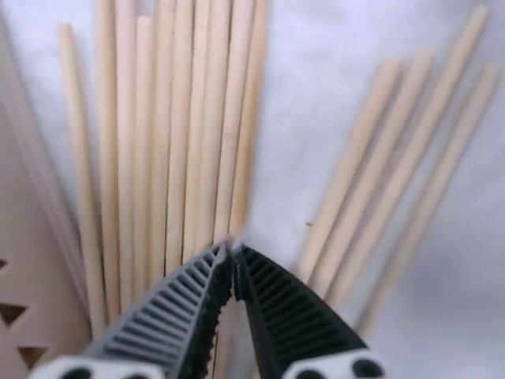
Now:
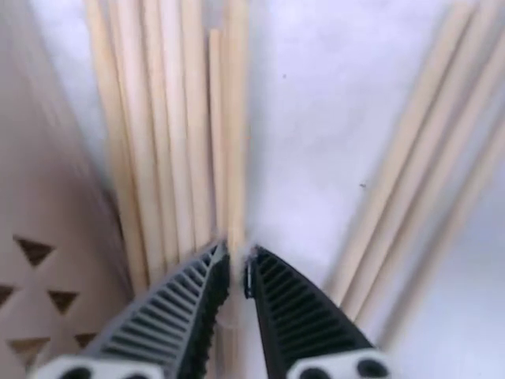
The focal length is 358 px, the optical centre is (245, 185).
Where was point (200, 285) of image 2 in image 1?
moved
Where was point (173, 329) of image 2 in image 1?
moved
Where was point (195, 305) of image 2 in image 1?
moved
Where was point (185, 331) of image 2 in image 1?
moved
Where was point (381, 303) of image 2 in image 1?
hidden
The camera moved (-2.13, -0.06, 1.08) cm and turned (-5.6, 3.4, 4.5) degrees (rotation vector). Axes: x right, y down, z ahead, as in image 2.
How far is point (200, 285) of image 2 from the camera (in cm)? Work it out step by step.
In image 1: it moved, so can't triangulate
Estimated depth ≈ 13.9 cm
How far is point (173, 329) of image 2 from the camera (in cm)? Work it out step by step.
In image 1: it moved, so can't triangulate
Estimated depth ≈ 11.8 cm
